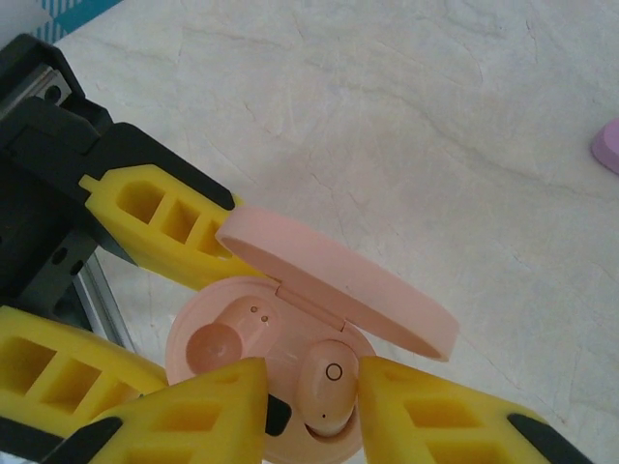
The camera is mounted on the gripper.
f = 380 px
Between the pale pink case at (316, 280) and the earbud, the end-of-arm tool is nearest to the earbud.
To center on the purple puck, the arm must translate right.
